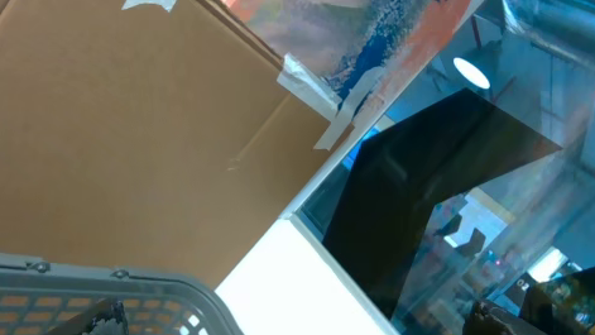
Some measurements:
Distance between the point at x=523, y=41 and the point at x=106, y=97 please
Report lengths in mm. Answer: 1085
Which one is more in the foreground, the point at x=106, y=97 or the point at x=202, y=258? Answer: point at x=106, y=97
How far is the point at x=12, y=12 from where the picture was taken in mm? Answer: 383
